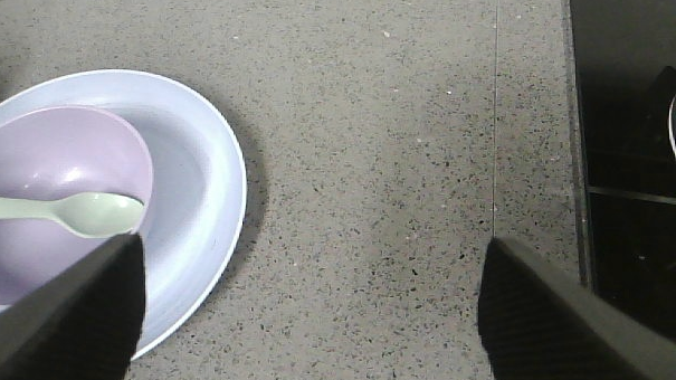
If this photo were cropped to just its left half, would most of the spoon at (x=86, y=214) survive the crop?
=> yes
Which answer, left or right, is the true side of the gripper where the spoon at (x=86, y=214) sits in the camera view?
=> left
